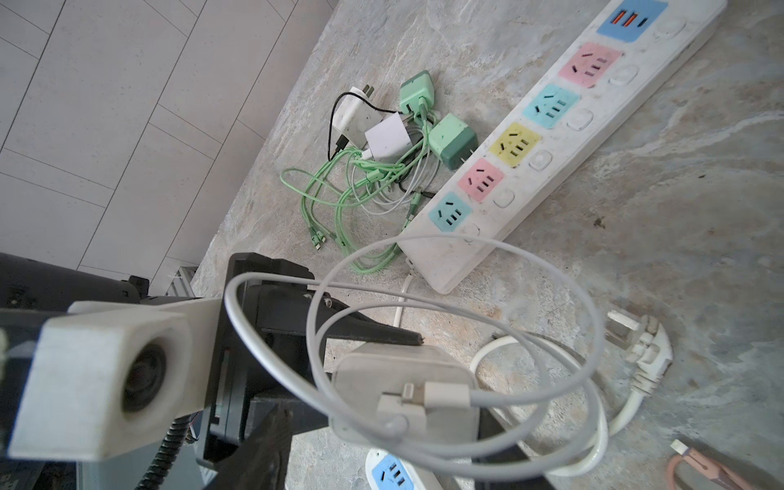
Q: Suppose a robot labels objects in order along a horizontal pass, and the multi-coloured power strip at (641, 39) gets an earlier label than the white charger block at (388, 136). Did it start at the right or left?
[A] left
[B] right
A: [B]
Q: If a cord tied at the lens exactly reached the white charger block at (388, 136), would it be too short for the plug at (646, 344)?
[A] yes
[B] no
A: [B]
Q: Using a camera frame where z increases straight out from the lens, is the z value of the white charger block at (388, 136) larger than that of the multi-coloured power strip?
[A] yes
[B] no
A: [A]
Q: A person stands in front of the camera, facing it. Which of their hands, right or left, is farther from the plug?
[A] left
[B] right
A: [B]
Q: If the image were mistakenly rotated 180 degrees, which side of centre would the multi-coloured power strip land on, right or left?
[A] right
[B] left
A: [B]
Q: Going to the plug after the white charger block at (388, 136), would the gripper head left or right?
[A] right
[B] left
A: [A]
